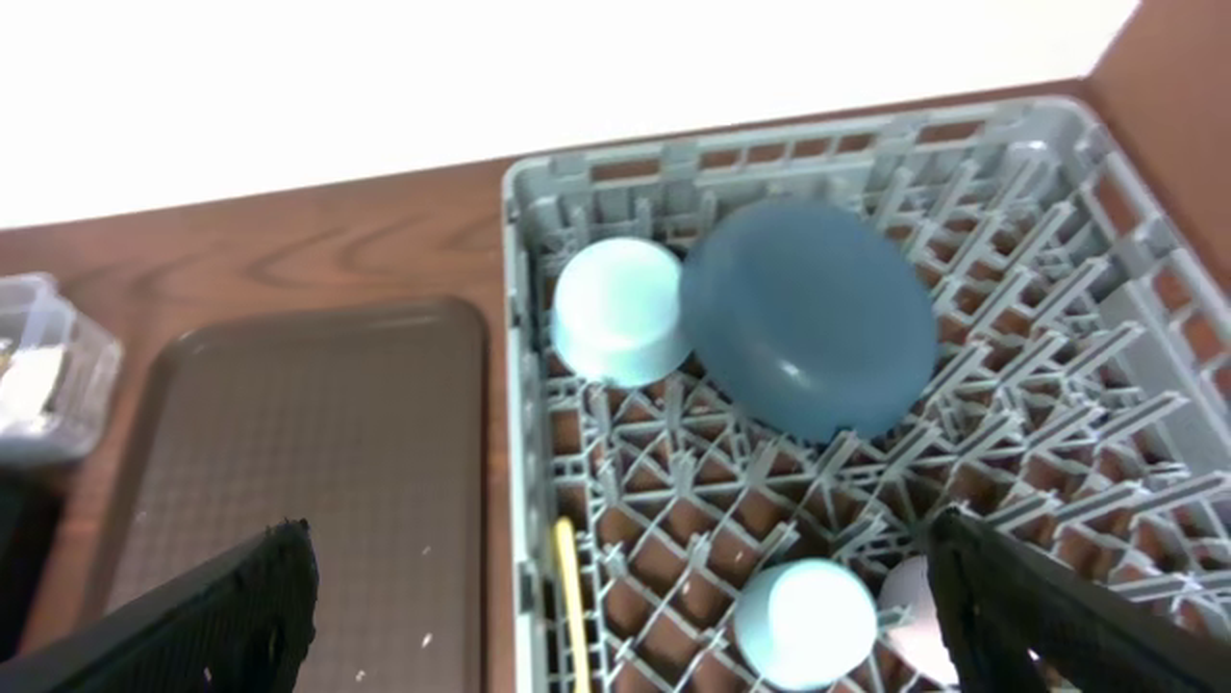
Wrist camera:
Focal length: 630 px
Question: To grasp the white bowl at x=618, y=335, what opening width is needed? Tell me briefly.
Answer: Somewhere near 92 millimetres.

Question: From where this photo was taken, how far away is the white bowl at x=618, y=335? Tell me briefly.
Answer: 443 millimetres from the camera.

